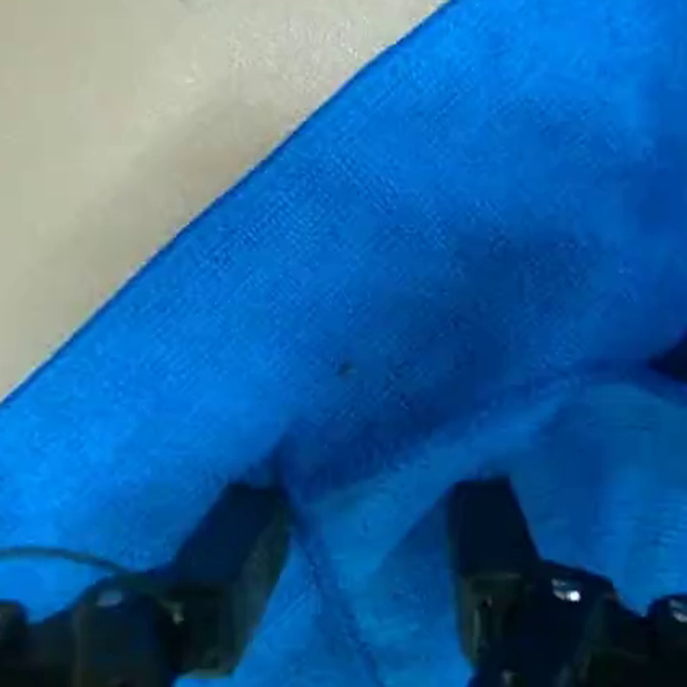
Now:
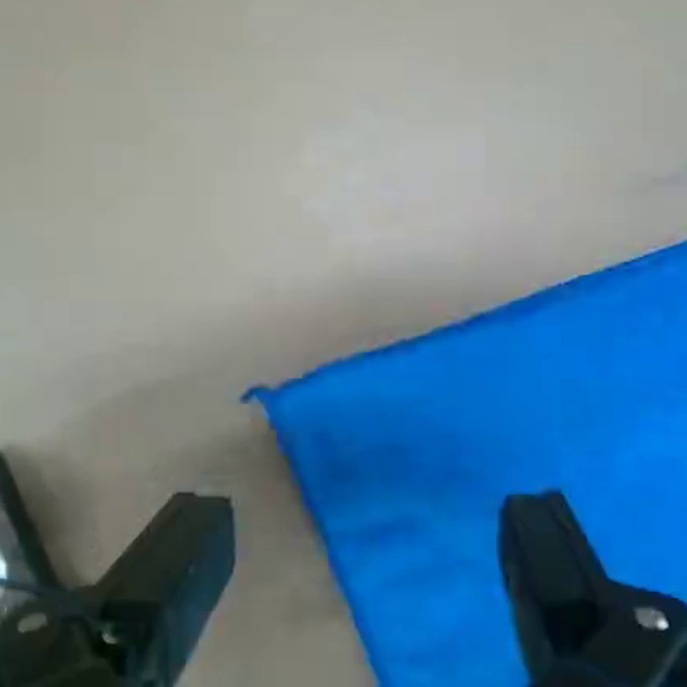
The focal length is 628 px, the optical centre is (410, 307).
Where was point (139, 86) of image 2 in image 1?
out of view
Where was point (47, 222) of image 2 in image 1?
out of view
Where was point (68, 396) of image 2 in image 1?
out of view
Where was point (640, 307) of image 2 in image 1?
[349, 225]
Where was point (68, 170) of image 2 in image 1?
out of view
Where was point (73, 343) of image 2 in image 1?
out of view
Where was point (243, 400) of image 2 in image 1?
out of view
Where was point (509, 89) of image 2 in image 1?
out of view
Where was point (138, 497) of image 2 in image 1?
out of view
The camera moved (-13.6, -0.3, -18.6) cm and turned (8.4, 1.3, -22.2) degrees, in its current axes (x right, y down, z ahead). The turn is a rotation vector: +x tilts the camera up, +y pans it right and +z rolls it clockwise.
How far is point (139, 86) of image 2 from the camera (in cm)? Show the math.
In image 1: out of view, so can't triangulate
Estimated depth ≈ 31.6 cm
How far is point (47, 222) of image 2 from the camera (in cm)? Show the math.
In image 1: out of view, so can't triangulate
Estimated depth ≈ 32.0 cm
